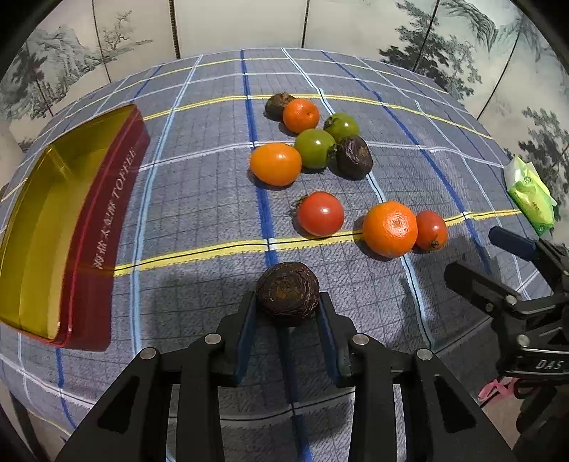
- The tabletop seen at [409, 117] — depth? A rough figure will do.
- 26 cm
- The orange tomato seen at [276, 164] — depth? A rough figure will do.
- 15 cm
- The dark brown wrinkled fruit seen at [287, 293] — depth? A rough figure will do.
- 11 cm
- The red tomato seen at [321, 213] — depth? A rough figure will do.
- 14 cm
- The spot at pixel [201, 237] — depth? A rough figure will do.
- 15 cm
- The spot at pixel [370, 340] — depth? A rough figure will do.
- 7 cm
